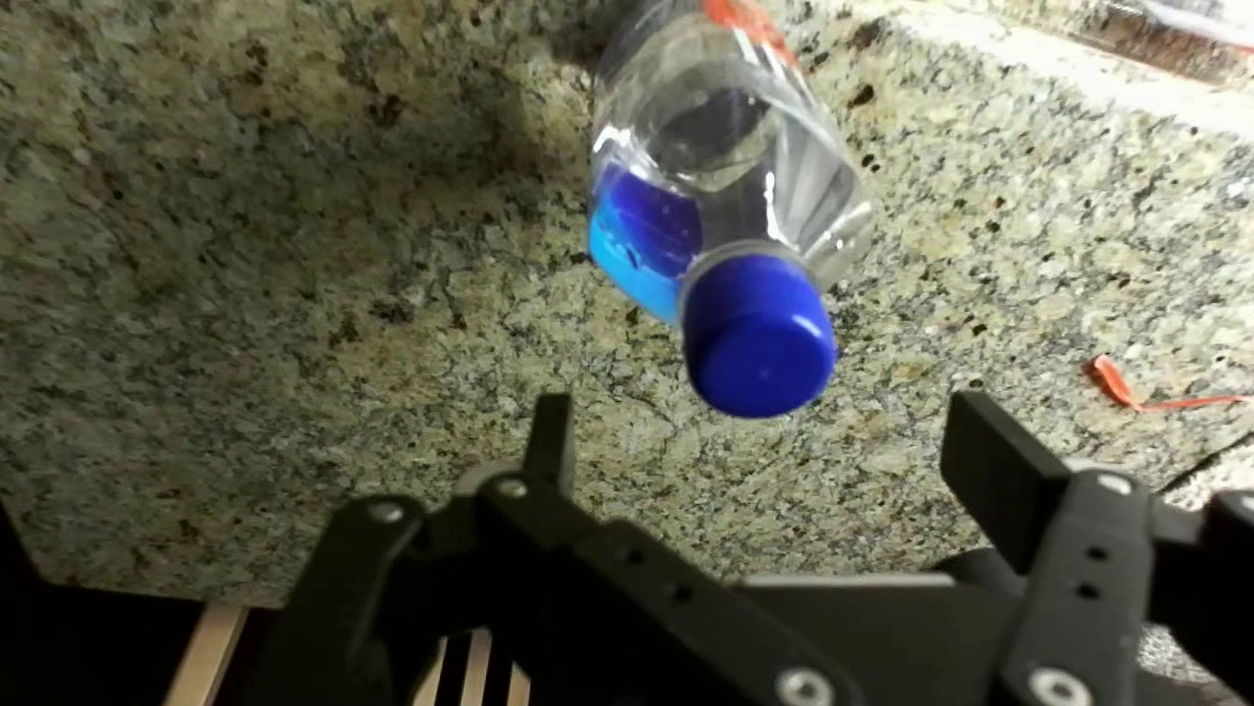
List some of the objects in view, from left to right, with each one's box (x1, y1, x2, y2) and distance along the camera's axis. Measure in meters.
clear plastic bottle: [589, 0, 872, 418]; 0.166 m
red plastic strip: [1089, 354, 1254, 412]; 0.390 m

